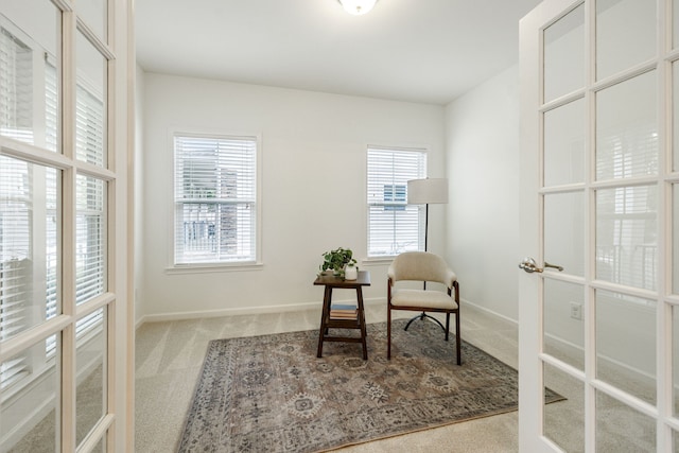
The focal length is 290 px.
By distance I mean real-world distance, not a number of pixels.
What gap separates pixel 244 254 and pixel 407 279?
1.91m

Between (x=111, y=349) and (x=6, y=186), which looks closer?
(x=6, y=186)

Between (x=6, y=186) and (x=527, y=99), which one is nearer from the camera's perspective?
(x=6, y=186)

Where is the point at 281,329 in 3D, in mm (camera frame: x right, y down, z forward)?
(-593, 1056, 2984)

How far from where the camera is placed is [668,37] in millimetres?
848

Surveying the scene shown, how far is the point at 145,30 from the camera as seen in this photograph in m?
2.44

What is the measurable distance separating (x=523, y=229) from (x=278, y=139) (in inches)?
113

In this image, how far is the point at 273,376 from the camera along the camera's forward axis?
2.10 metres

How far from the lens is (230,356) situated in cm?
240

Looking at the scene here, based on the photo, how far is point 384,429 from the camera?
157 centimetres

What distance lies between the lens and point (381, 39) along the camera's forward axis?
8.46 feet

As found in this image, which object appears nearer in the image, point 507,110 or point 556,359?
point 556,359

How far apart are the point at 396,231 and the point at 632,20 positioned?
10.2ft

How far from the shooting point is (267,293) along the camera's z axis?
11.4 ft

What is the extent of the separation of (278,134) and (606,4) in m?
3.00

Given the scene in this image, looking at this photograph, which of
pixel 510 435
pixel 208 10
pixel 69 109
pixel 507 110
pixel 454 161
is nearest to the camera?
pixel 69 109

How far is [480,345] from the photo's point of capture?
2633 mm

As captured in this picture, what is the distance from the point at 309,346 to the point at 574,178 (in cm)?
226

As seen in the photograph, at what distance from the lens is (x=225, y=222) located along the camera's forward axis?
11.1 feet

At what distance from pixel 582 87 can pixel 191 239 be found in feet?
11.4

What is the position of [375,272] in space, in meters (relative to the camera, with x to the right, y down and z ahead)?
(0.47, 0.60, 3.83)

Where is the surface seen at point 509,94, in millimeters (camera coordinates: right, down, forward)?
(1801, -1392, 3076)

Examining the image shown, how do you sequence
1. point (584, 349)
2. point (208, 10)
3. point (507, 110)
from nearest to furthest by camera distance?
point (584, 349) → point (208, 10) → point (507, 110)
